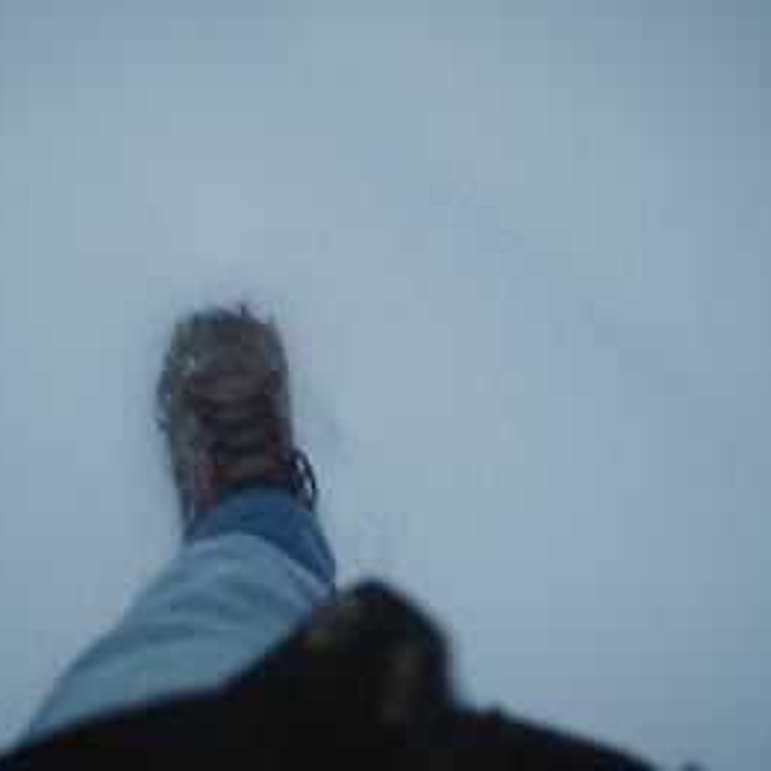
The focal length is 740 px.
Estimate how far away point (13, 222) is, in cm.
71.9
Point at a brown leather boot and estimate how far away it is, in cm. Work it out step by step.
Location: (228, 410)
Edges: (213, 310), (242, 487)
Size in pixels = √((242 - 213)² + (487 - 310)²) = 179 px
Real size ≈ 17.8 cm
Distance from the camera = focal length · real size / size in pixels = 740 · 17.8 / 179 = 73.6 cm
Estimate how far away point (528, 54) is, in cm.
82.3
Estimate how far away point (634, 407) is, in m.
0.835
